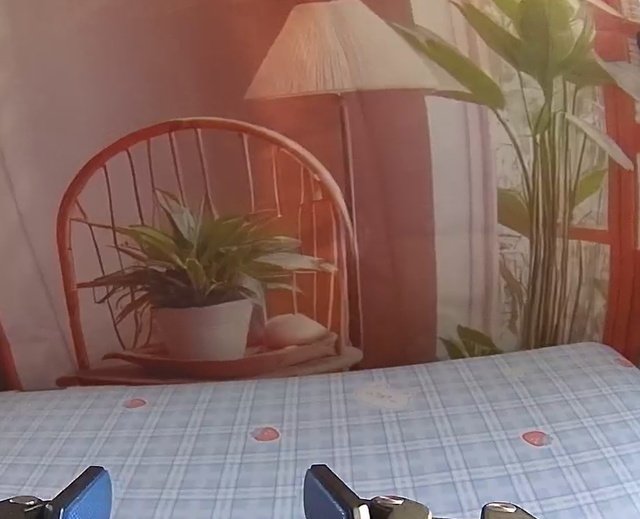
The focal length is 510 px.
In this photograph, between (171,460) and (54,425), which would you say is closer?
(171,460)

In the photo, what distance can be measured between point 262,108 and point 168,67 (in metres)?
0.132

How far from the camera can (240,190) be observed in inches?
26.17

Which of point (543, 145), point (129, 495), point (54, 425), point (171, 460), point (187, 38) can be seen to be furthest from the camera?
point (543, 145)

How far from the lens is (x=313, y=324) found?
732 mm

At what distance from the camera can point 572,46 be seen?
2.056 ft

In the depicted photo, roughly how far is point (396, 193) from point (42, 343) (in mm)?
572

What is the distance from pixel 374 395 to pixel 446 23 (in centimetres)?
48.0

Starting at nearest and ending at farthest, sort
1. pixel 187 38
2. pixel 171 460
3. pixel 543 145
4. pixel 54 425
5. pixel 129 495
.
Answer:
pixel 129 495, pixel 171 460, pixel 54 425, pixel 187 38, pixel 543 145

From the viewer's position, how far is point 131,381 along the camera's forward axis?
733mm

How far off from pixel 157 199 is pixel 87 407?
0.946ft

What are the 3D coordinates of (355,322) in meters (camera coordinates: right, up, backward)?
(0.052, -0.090, -0.741)

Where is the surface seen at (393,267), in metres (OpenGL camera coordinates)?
(0.103, -0.009, -0.716)

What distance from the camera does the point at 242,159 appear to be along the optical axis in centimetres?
65.2

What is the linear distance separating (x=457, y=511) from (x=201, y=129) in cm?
52.4

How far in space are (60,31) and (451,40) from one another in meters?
0.509

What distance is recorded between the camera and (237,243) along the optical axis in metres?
0.685

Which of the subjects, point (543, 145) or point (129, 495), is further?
point (543, 145)

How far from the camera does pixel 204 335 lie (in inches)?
28.12

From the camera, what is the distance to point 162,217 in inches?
26.24

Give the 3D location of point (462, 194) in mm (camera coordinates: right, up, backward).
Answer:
(196, 93, -686)

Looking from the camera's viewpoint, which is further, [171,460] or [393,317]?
[393,317]

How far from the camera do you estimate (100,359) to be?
28.47 inches
